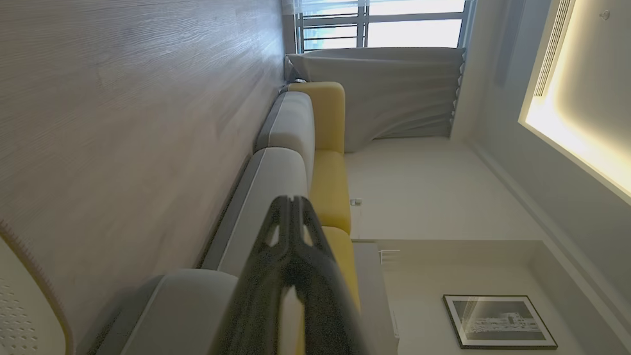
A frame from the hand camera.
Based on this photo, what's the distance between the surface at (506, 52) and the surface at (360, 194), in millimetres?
2374 millimetres
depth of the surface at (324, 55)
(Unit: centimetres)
341.2 centimetres
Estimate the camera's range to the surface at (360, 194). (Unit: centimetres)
309.3 centimetres
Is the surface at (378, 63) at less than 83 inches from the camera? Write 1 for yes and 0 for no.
0
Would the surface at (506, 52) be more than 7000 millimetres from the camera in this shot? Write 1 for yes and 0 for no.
0
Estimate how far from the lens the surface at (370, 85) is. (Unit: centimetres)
364.3 centimetres
